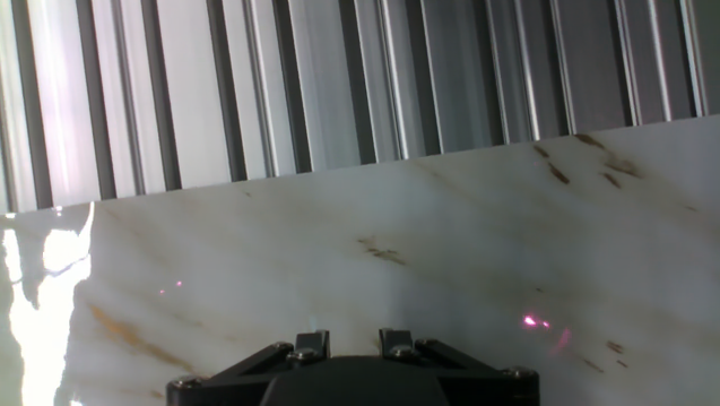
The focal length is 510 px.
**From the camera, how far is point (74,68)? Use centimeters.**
The camera is 31.4 centimeters from point (74,68).

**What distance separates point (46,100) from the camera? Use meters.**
That's 0.314 meters.

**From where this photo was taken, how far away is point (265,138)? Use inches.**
I'd estimate 12.3 inches.

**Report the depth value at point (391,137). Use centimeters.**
About 31.1 centimeters from the camera.

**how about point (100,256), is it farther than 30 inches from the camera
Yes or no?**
No.

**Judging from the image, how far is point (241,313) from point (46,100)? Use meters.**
Around 0.177 meters, point to point.

